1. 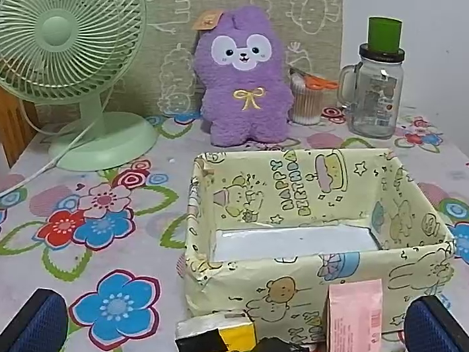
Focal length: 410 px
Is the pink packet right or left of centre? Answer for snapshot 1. right
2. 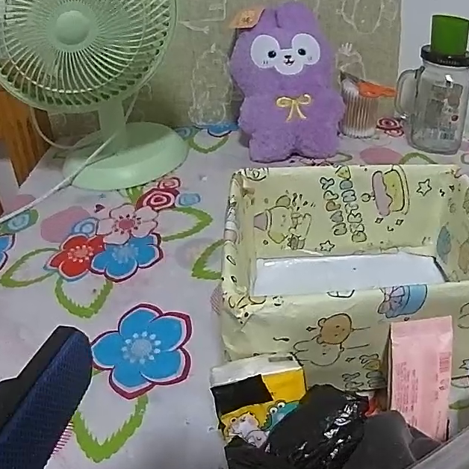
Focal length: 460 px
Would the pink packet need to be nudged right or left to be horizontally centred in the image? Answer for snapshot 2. left
